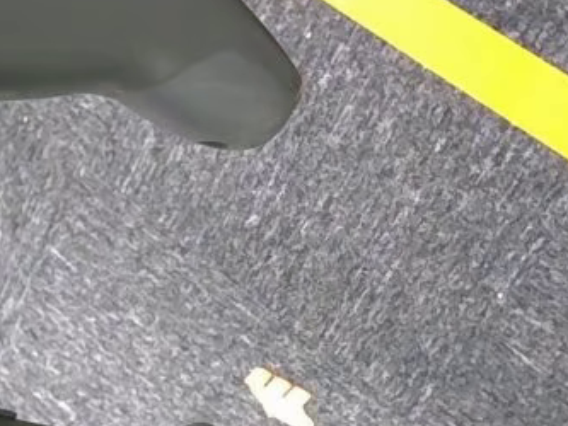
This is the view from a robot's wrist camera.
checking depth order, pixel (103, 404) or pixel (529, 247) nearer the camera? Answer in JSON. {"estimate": "pixel (529, 247)"}
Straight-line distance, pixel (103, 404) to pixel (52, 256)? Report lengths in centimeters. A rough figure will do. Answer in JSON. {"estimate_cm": 21}
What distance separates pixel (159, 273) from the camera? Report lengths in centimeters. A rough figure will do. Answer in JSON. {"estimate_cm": 90}
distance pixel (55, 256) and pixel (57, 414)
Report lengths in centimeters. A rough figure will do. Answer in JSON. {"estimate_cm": 23}
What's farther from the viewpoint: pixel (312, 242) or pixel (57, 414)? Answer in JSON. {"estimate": "pixel (57, 414)"}
